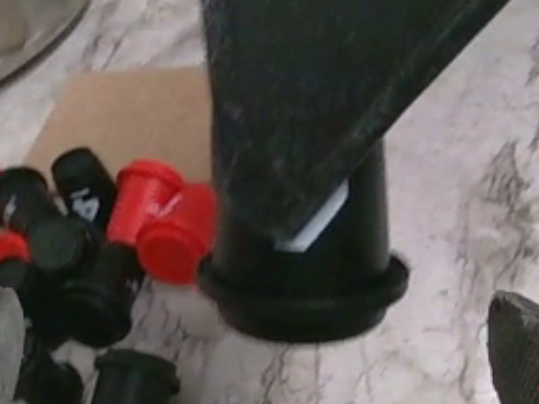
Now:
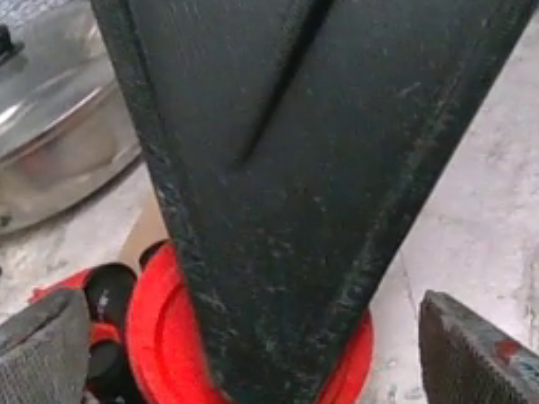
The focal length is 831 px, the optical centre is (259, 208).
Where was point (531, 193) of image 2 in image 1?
[471, 126]
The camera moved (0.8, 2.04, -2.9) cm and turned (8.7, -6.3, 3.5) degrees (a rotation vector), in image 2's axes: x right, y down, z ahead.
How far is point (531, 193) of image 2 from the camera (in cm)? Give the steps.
In image 1: (471, 126)
Lens distortion: small
Corrected for the turn = (471, 126) rotated by (-8.7, 6.3, -3.5) degrees = (569, 236)
Shift in y = 236 - 193 = 43 px
Pixels from centre = 236 - 208 = 28 px
Depth = (focal length × move down - pixels from centre × move ahead) / shift = (831 × 2.04 - 28 × (-2.9)) / 43 = (1695.24 - (-81.2)) / 43 = 1776.44 / 43 = 41.3 cm
